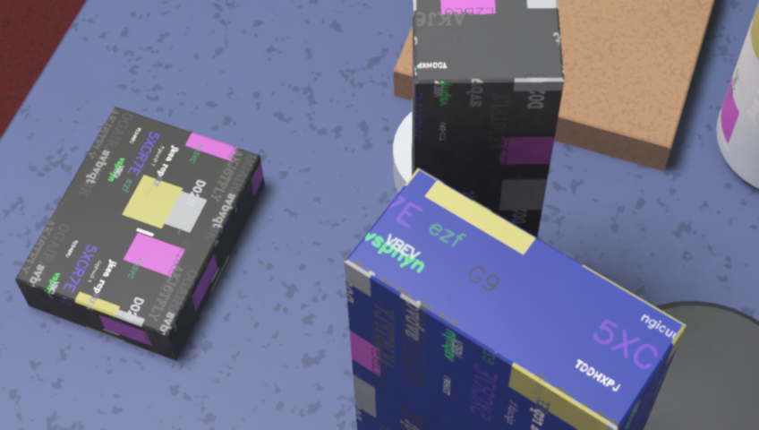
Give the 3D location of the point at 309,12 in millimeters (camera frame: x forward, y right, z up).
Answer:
(675, -33, 94)

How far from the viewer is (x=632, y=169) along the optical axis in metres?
0.63

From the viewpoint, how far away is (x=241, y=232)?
61.8 centimetres

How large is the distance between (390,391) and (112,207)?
17.4cm

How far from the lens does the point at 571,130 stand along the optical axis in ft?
2.06

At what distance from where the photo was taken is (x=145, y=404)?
58.1 cm

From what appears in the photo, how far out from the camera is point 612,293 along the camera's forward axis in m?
0.41

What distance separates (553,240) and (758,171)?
0.297 ft

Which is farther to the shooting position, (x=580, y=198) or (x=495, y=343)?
(x=580, y=198)

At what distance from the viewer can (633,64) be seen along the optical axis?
2.076 feet

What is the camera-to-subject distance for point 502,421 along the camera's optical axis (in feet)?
1.44

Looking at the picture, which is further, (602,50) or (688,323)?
(602,50)

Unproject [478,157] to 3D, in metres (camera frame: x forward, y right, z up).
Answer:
(0.464, 0.032, 0.018)

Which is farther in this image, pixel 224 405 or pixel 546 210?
pixel 546 210

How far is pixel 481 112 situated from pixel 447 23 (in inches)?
1.13

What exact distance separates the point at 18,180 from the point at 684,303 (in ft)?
0.95

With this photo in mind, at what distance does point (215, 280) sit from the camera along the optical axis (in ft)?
1.98
